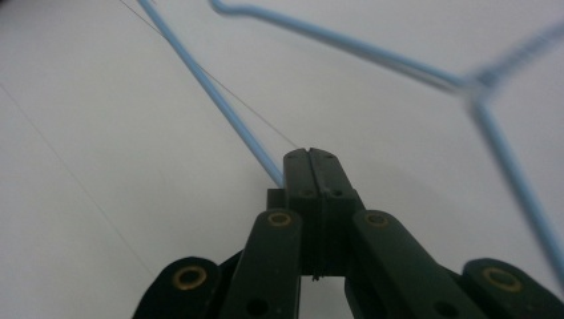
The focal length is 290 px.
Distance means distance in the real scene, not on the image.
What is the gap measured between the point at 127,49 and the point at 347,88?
0.450 ft

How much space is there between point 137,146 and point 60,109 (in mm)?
59

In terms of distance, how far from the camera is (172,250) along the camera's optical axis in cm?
13.8

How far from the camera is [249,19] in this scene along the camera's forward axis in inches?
6.91

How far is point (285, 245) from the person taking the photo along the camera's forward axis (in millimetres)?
60

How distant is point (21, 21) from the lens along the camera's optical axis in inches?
7.69

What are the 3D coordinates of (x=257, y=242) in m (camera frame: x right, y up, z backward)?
(-0.005, -0.018, -0.061)

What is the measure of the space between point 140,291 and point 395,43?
18.2 cm

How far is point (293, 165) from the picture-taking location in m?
0.09

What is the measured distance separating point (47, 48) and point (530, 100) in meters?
0.28

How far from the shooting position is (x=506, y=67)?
0.15 meters

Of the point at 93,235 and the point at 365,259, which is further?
the point at 93,235

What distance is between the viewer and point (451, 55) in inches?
6.04

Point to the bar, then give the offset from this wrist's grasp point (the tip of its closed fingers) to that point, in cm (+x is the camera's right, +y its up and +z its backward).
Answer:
[213, 93], offset (-4.7, 4.3, -5.0)

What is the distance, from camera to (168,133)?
0.16 m

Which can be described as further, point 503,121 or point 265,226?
point 503,121

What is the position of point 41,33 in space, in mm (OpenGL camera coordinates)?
(-159, 83, -190)

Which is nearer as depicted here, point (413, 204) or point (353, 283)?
point (353, 283)
